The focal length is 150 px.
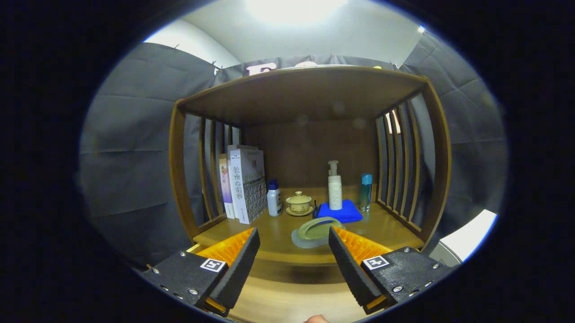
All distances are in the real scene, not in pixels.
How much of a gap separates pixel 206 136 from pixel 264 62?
1.193m

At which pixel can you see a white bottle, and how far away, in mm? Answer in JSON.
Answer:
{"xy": [274, 198], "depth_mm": 434}

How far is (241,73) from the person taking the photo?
1008mm

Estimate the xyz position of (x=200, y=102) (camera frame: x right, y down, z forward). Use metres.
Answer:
(-0.204, -0.164, 0.248)

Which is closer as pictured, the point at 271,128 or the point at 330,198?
the point at 330,198

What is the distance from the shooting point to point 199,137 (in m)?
0.336

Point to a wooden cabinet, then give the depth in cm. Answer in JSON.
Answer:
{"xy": [310, 89], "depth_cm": 25.4}

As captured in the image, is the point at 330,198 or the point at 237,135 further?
the point at 237,135

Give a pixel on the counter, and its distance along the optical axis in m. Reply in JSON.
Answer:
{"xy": [387, 224], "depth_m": 0.308}

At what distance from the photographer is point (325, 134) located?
524 mm

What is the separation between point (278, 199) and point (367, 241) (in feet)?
1.211

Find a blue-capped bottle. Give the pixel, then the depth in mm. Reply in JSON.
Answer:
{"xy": [366, 192], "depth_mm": 422}

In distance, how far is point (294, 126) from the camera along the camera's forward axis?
54.0 centimetres

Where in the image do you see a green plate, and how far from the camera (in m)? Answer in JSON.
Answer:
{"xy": [316, 229], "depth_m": 0.299}

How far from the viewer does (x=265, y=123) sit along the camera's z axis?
530mm

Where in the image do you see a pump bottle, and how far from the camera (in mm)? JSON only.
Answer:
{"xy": [334, 186], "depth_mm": 449}

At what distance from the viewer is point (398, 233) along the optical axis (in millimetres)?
247

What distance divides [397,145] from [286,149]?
0.385 metres

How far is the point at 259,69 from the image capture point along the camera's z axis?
39.64 inches

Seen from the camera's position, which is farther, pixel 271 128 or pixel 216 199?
pixel 271 128

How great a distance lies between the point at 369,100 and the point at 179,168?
18.94 inches

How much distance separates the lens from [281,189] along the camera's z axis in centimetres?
56.0

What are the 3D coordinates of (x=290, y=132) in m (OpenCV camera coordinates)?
(-0.005, -0.152, 0.545)
